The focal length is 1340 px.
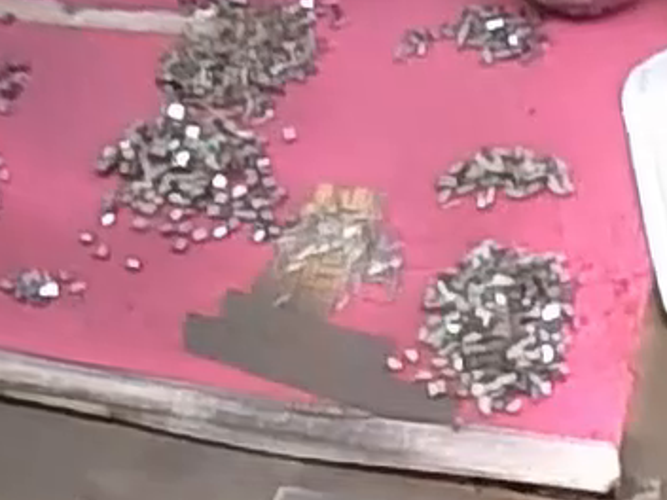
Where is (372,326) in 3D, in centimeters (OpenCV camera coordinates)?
(1.6, 3.2, 55.8)

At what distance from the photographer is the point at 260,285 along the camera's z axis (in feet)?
1.90

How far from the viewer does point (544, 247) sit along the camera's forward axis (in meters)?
0.57

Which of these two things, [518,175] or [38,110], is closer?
[518,175]

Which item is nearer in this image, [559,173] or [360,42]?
[559,173]

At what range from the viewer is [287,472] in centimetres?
52.6

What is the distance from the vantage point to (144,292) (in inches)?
23.03

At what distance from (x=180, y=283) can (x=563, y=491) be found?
19.1 centimetres

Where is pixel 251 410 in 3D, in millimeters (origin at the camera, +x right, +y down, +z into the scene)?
(-32, 64, 539)

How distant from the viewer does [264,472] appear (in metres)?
0.53

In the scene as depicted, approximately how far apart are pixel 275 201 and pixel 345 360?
0.306 ft

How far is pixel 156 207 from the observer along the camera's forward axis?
614 millimetres

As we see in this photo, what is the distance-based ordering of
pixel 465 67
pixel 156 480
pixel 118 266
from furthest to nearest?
pixel 465 67
pixel 118 266
pixel 156 480

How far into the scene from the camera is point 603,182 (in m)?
0.59

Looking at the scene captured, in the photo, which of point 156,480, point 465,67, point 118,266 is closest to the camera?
point 156,480

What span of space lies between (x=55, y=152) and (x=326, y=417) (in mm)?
205

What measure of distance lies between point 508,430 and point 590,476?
3.7 centimetres

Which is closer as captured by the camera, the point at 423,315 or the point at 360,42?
the point at 423,315

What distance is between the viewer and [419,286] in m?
0.56

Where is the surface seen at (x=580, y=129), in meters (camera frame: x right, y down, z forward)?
(0.115, -0.056, 0.615)

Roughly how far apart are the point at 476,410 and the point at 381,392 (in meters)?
0.04

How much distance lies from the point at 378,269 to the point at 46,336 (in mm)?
141

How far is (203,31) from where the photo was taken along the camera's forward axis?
694mm
